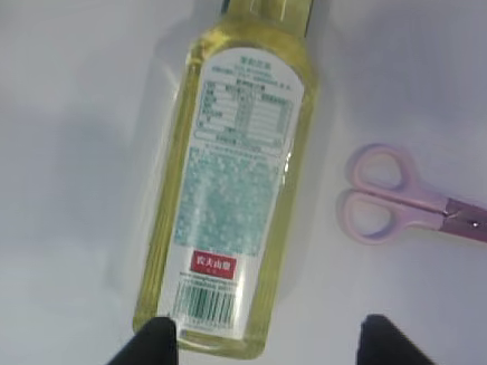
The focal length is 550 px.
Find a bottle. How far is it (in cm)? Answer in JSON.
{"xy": [249, 87], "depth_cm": 22.6}
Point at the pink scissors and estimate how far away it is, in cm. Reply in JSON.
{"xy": [416, 205], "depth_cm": 29.3}
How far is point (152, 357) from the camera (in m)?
0.097
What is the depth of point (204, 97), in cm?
22.6
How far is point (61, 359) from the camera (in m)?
0.282
